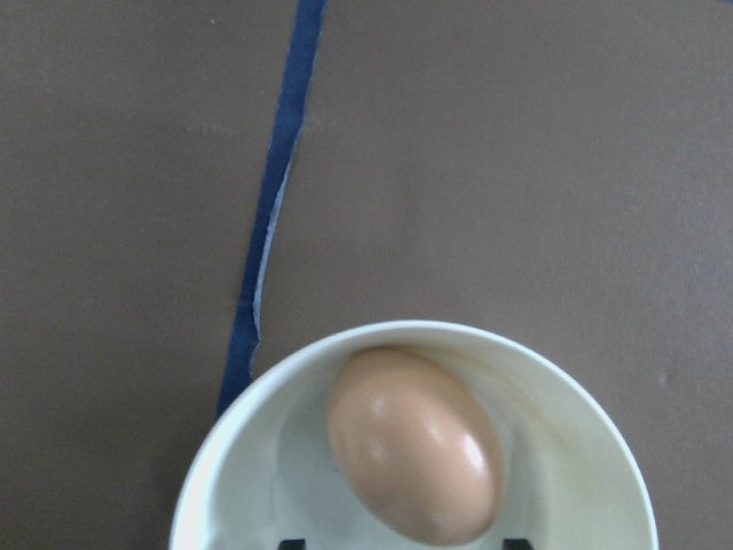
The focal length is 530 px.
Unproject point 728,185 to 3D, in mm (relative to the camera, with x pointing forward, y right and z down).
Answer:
(185, 127, -32)

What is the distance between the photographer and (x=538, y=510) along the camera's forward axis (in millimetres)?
182

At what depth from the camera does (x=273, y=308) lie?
184 millimetres

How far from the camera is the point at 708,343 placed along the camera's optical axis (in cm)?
18.4

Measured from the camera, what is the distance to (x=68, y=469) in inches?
7.22

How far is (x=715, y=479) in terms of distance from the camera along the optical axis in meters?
0.182

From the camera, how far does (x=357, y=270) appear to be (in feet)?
0.606

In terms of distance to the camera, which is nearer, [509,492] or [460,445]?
[460,445]

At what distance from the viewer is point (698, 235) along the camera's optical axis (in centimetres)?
18.4

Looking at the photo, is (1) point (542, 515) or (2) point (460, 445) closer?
(2) point (460, 445)

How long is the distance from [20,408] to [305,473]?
4.01 inches

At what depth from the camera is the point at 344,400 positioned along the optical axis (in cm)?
16.6

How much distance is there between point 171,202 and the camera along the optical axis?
0.608 feet

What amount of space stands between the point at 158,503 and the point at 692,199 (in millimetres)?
213

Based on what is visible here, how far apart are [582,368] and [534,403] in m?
0.021

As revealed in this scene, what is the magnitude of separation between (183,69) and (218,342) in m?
0.096

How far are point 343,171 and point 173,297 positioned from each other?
0.241 ft

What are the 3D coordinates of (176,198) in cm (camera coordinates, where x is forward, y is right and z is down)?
(18.5, -6.6, -2.7)

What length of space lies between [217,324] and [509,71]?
135 mm

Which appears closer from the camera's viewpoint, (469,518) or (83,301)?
(469,518)

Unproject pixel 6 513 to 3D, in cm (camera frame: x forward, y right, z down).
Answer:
(18.3, -12.5, 8.2)
